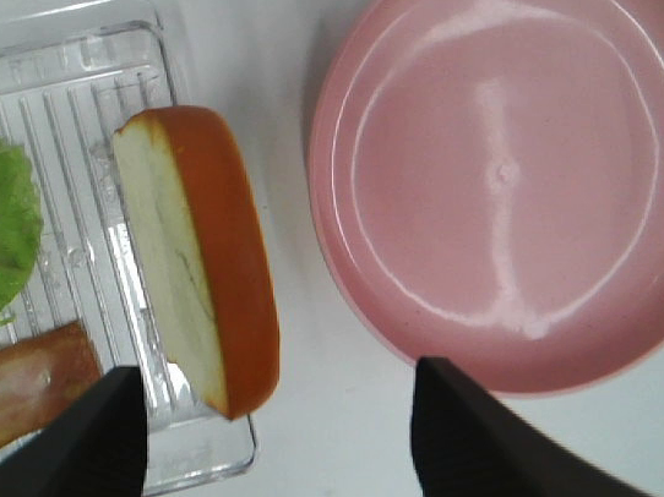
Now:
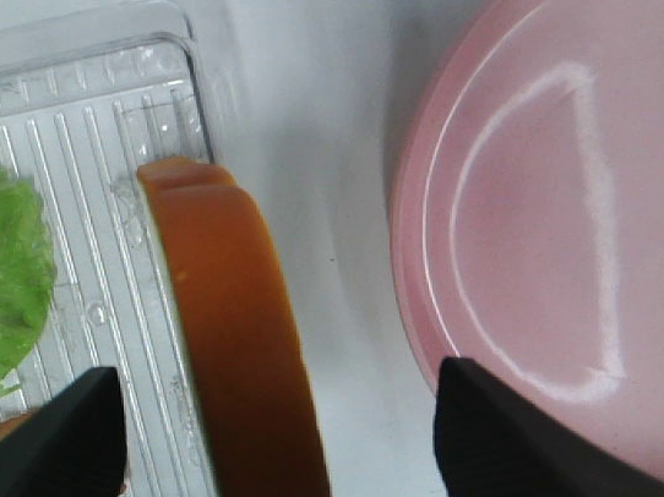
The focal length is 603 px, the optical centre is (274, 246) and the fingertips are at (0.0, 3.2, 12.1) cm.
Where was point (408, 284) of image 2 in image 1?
[325, 227]
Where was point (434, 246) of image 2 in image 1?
[340, 195]
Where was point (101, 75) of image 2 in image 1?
[81, 60]
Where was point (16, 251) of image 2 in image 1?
[11, 204]
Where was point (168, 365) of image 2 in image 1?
[137, 296]
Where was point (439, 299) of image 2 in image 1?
[348, 239]
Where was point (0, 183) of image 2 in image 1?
out of view
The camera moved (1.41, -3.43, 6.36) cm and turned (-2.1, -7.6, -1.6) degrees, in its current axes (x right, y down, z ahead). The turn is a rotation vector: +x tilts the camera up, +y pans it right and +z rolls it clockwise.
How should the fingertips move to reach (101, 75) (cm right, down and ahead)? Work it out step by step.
In image 1: (81, 60)
Lens distortion: small
With the camera's turn undone = (81, 60) rotated by (2.1, 7.6, 1.6) degrees = (170, 38)
Shift in x = 170 - 101 = 69 px
Pixels from centre = 170 - 274 = -104 px
Depth = (focal length × move right - pixels from centre × move ahead) / shift = (603 × 1.41 - (-104) × 6.36) / 69 = (850.23 - (-661.44)) / 69 = 1511.67 / 69 = 21.9 cm
Right of the camera = (x - centre x) × depth / focal length = (101 - 274) × 21.9 / 603 = -6.3 cm
Down from the camera = (y - centre y) × depth / focal length = (75 - 246) × 21.9 / 603 = -6.2 cm
Offset = (right, down, depth) - fingertips = (-6.3, -6.2, 21.9) - (0.0, 3.2, 12.1) = (-6.3, -9.4, 9.8) cm
Between the fingers? no
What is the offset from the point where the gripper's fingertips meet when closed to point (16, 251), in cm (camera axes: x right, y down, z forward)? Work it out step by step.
In image 1: (11, 204)
Lens distortion: small
With the camera's turn undone = (11, 204) rotated by (2.1, 7.6, 1.6) degrees = (102, 178)
Shift in x = 102 - 16 = 86 px
Pixels from centre = 102 - 274 = -172 px
Depth = (focal length × move right - pixels from centre × move ahead) / shift = (603 × 1.41 - (-172) × 6.36) / 86 = (850.23 - (-1093.92)) / 86 = 1944.15 / 86 = 22.6 cm
Right of the camera = (x - centre x) × depth / focal length = (16 - 274) × 22.6 / 603 = -9.7 cm
Down from the camera = (y - centre y) × depth / focal length = (251 - 246) × 22.6 / 603 = 0.2 cm
Offset = (right, down, depth) - fingertips = (-9.7, 0.2, 22.6) - (0.0, 3.2, 12.1) = (-9.7, -3.0, 10.5) cm
Between the fingers? no
